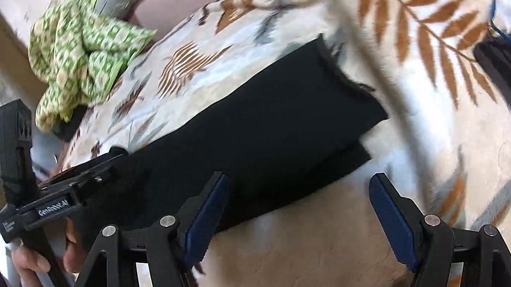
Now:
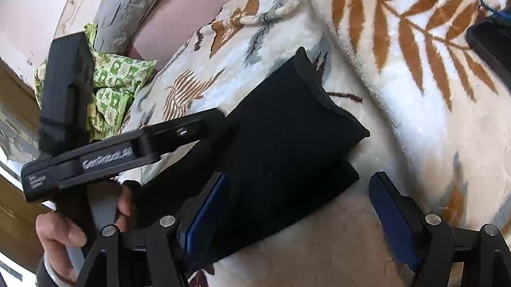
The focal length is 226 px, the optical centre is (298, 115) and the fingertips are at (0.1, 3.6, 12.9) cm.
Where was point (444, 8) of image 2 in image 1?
[458, 23]
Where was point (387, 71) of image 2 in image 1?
[407, 66]
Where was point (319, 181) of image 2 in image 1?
[332, 158]
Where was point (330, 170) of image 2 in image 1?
[342, 150]
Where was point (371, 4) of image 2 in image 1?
[395, 6]
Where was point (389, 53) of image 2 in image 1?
[409, 51]
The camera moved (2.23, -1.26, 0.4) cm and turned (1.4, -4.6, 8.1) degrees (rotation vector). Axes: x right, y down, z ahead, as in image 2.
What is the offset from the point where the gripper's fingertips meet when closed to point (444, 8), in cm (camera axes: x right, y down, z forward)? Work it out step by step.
In image 1: (458, 23)
Lens distortion: too large to triangulate
Depth ≈ 12.3 cm
Right of the camera ≈ 10.5 cm
Down from the camera ≈ -7.7 cm
From the fingertips = (right, down, depth) - fingertips = (10.5, -7.7, 12.3) - (0.1, 3.6, 12.9) = (10.4, -11.3, -0.6) cm
Between the fingers? no
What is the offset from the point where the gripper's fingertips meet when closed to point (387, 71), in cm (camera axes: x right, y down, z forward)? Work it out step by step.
In image 1: (407, 66)
Lens distortion: too large to triangulate
Depth ≈ 11.3 cm
Right of the camera ≈ 4.8 cm
Down from the camera ≈ -2.4 cm
From the fingertips = (right, down, depth) - fingertips = (4.8, -2.4, 11.3) - (0.1, 3.6, 12.9) = (4.7, -6.0, -1.6) cm
Between the fingers? no
